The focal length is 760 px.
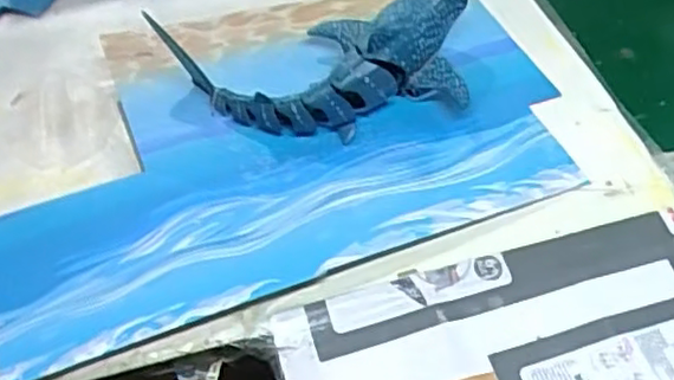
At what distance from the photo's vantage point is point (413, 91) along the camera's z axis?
0.623 m

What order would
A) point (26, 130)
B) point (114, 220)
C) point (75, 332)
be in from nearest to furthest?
point (75, 332)
point (114, 220)
point (26, 130)

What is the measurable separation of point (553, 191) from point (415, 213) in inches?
4.44

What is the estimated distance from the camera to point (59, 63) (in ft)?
2.229

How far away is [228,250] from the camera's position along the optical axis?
1.726ft

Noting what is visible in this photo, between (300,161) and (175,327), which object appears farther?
(300,161)

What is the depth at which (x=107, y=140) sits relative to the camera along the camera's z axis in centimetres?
61.8

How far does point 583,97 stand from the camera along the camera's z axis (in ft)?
2.095

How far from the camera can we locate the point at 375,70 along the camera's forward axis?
59.3 centimetres

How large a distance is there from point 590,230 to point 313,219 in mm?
202

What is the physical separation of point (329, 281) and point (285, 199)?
2.86 inches

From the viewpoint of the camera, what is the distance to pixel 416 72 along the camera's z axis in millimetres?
613

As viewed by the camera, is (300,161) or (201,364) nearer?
(201,364)

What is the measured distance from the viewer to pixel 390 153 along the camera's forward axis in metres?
0.591

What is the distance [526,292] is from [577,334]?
0.140ft

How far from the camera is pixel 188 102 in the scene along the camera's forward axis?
0.610 metres

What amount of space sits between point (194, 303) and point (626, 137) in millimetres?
367

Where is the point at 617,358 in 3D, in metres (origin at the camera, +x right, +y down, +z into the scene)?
(0.182, 0.109, 0.491)

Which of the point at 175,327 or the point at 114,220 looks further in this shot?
the point at 114,220

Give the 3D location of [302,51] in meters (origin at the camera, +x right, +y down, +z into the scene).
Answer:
(-0.030, -0.121, 0.665)

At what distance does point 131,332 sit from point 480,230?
0.811 feet

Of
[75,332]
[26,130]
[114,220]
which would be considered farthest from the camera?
[26,130]

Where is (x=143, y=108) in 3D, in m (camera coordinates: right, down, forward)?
(-0.154, -0.065, 0.614)
